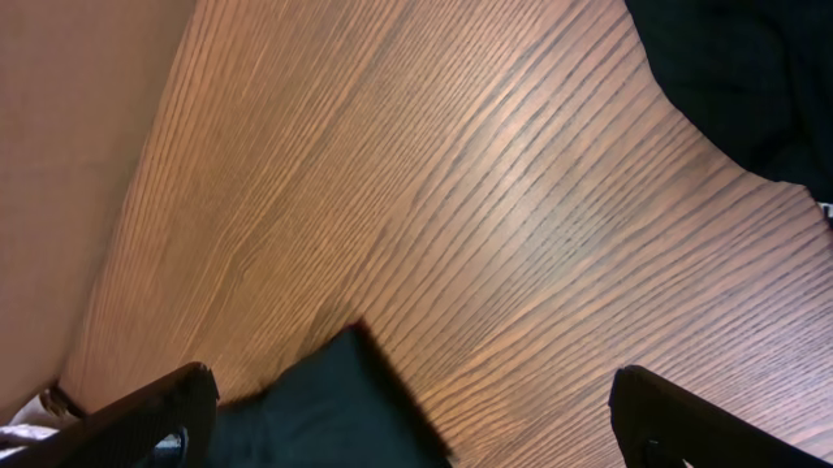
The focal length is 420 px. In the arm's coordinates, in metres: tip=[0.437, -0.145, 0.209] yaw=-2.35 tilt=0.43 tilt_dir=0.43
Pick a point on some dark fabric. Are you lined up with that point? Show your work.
Dark fabric: at (333, 416)
Spot straight below the gripper: (539, 203)
Offset right in the image ≈ -0.175 m
Offset up in the image ≈ -0.231 m
Image right, in the arm's axes = (cos(yaw), sin(yaw)) = (cos(-2.35), sin(-2.35)) = (-0.703, -0.711)
Image up, in the arm's axes = (-sin(yaw), cos(yaw)) = (0.711, -0.703)
Move = offset right × image right + offset up × image up = -0.175 × (-0.703, -0.711) + (-0.231) × (0.711, -0.703) = (-0.041, 0.287) m
Goal = tip + move = (0.437, -0.145) + (-0.041, 0.287) = (0.396, 0.142) m
Length of the move = √((-0.041)² + 0.287²) = 0.290 m
Lined up (within 0.02 m)? 0.290 ≥ 0.02, so no
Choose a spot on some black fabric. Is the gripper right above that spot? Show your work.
Black fabric: at (738, 51)
Spot straight below the gripper: (539, 203)
Offset right in the image ≈ 0.094 m
Offset up in the image ≈ 0.091 m
Image right, in the arm's axes = (cos(yaw), sin(yaw)) = (cos(-2.35), sin(-2.35)) = (-0.703, -0.711)
Image up, in the arm's axes = (-sin(yaw), cos(yaw)) = (0.711, -0.703)
Move = offset right × image right + offset up × image up = 0.094 × (-0.703, -0.711) + 0.091 × (0.711, -0.703) = (-0.001, -0.131) m
Goal = tip + move = (0.437, -0.145) + (-0.001, -0.131) = (0.436, -0.276) m
Length of the move = √((-0.001)² + (-0.131)²) = 0.131 m
Lined up (within 0.02 m)? 0.131 ≥ 0.02, so no
